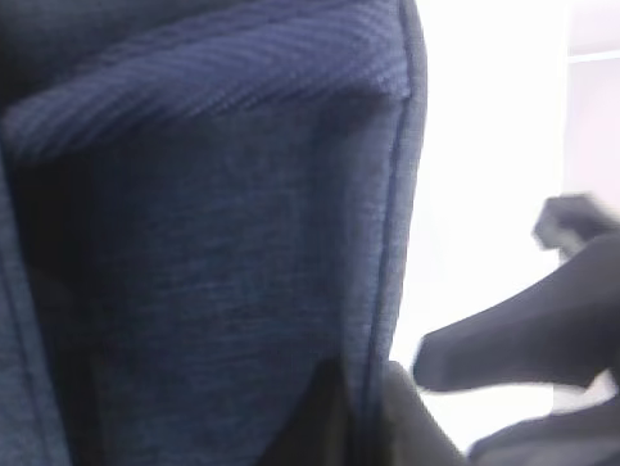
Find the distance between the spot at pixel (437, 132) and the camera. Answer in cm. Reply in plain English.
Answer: 49.6 centimeters from the camera.
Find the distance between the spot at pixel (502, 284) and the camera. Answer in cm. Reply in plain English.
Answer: 60.4 centimeters from the camera.
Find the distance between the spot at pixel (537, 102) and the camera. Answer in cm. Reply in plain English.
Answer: 65.2 centimeters from the camera.
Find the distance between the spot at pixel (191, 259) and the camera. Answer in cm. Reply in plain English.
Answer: 11.5 centimeters from the camera.
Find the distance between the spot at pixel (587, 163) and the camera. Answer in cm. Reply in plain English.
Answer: 114.9 centimeters from the camera.
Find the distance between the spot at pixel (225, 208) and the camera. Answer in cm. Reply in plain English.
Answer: 11.3 centimeters from the camera.
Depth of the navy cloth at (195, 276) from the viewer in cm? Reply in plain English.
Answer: Roughly 11.5 centimeters.
